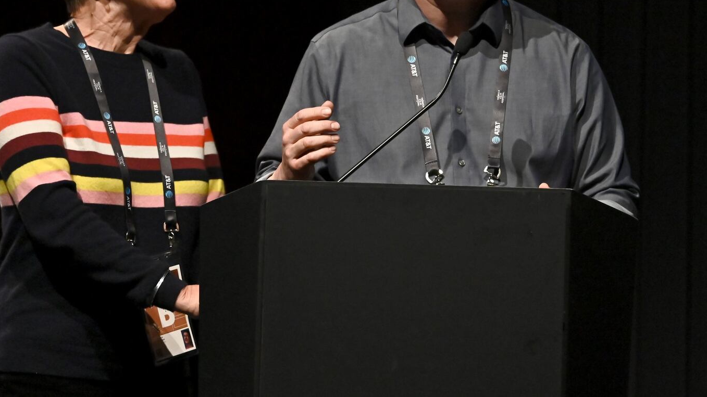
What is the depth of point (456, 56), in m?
4.916
